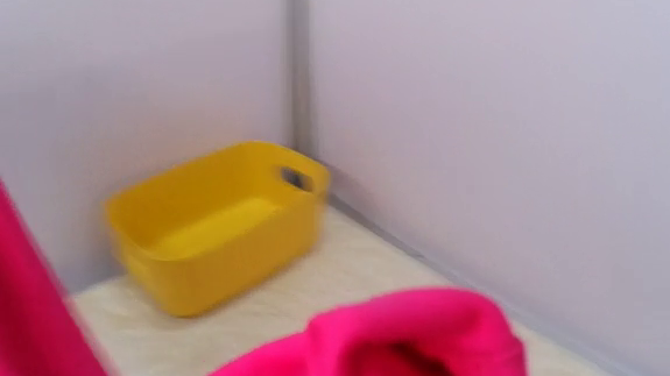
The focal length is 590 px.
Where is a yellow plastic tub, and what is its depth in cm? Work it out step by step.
Location: (207, 227)
Endpoints: (127, 268), (327, 174)
Size in the image = √((327 - 127)² + (268 - 174)²) = 221 px
Real size ≈ 32.7 cm
Distance from the camera = focal length · real size / size in the image = 590 · 32.7 / 221 = 87.3 cm
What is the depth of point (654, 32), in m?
0.568
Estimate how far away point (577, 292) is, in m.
0.727
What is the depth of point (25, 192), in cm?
73.5
